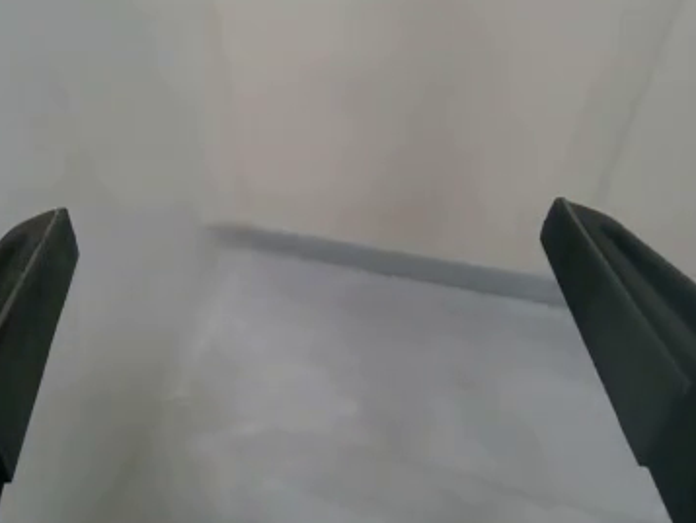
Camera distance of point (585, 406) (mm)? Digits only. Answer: 802
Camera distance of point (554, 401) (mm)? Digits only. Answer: 805
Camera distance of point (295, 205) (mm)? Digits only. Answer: 778
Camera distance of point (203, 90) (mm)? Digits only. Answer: 668
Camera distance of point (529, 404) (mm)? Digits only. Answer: 799
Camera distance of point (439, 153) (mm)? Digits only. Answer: 682
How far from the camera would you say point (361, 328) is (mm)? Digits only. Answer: 855
